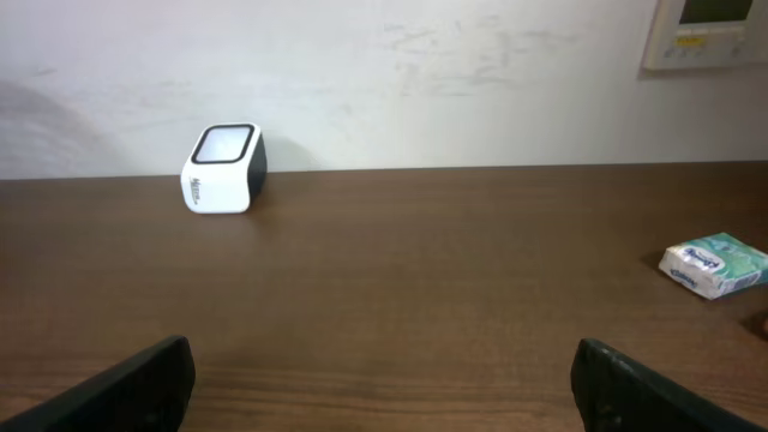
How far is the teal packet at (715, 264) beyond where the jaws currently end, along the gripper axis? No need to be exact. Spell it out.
twenty-two centimetres
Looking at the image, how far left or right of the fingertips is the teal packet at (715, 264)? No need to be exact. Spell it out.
right by twenty-nine centimetres
